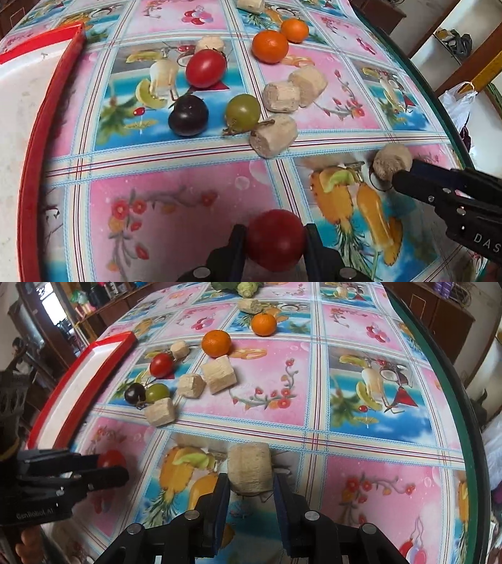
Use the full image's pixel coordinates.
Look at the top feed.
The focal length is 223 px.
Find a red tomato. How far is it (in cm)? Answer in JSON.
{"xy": [275, 239], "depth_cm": 10.1}
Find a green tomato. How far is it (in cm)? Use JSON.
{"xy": [243, 111], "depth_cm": 14.1}
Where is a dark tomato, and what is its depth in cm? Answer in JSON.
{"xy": [188, 114], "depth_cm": 12.7}
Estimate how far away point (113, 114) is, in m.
0.129
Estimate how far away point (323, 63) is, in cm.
23.7
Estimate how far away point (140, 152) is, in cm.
12.6
